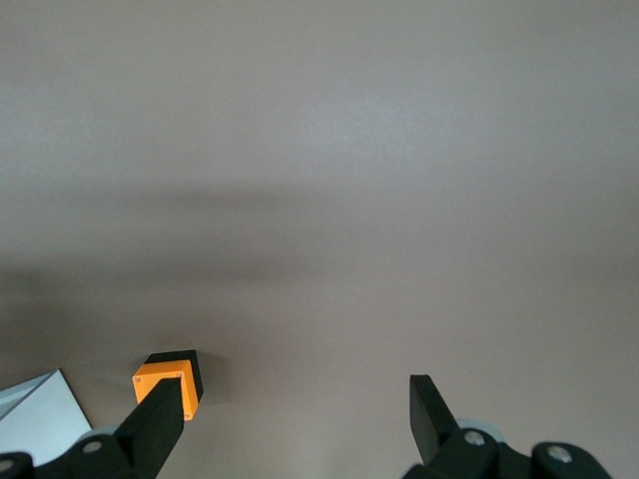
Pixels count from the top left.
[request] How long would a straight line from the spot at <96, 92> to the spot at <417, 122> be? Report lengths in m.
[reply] 0.44 meters
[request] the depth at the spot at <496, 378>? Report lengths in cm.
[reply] 63 centimeters
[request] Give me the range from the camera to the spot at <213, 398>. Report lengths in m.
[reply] 0.62 meters
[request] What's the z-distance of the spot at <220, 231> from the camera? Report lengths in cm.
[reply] 56 centimeters
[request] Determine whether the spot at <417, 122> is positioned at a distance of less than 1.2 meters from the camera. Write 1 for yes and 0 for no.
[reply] 1
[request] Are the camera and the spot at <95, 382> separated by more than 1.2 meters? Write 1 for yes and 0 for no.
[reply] 0
